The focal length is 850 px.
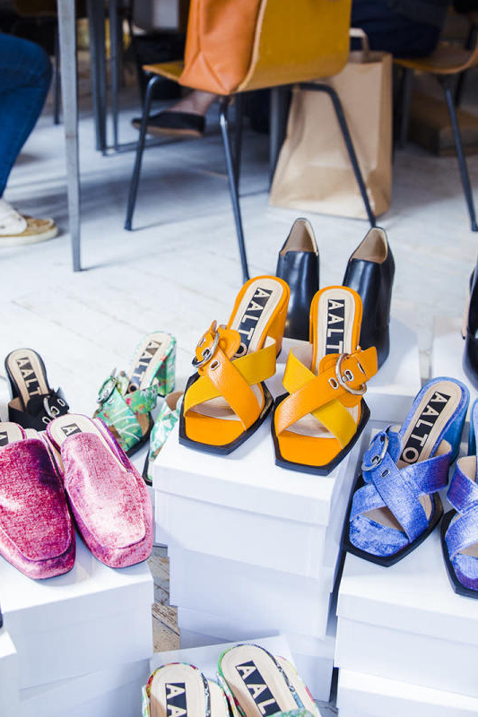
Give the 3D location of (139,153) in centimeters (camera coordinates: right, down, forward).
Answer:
(-27, -56, 226)

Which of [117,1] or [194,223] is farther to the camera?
[117,1]

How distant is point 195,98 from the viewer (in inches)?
111

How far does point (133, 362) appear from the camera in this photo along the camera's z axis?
141cm

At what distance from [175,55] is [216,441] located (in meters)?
3.29

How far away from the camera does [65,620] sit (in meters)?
0.89

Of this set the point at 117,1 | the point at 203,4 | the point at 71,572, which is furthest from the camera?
the point at 117,1

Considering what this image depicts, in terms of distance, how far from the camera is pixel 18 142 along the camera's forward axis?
2.22 meters

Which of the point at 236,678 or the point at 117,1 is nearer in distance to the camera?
the point at 236,678

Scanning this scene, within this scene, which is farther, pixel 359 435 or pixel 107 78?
pixel 107 78

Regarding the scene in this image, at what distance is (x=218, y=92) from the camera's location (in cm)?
200

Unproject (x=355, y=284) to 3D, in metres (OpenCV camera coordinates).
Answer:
(0.17, -0.11, 1.28)

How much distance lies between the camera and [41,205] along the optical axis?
2554 mm

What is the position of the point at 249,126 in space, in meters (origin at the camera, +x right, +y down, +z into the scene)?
(0.05, -0.98, 3.52)

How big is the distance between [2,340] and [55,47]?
3.04m

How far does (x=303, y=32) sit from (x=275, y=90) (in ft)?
1.53

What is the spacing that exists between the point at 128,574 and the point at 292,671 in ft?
0.66

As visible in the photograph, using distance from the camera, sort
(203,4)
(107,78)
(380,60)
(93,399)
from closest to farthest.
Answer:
(93,399) → (203,4) → (380,60) → (107,78)

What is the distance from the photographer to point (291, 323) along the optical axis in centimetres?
134

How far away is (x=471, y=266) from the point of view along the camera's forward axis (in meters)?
2.20

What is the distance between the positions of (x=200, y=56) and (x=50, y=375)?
0.88 meters

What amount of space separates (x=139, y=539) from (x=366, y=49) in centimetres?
202

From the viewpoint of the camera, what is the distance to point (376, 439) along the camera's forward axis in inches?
42.0
